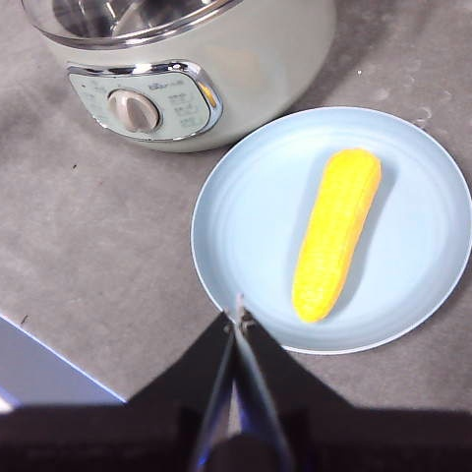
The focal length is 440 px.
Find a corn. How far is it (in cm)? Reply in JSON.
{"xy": [351, 176], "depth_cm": 31.3}
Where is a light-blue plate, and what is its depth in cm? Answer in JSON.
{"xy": [255, 201], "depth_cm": 36.7}
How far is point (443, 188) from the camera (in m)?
0.32
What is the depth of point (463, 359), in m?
0.28
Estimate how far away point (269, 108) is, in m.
0.36
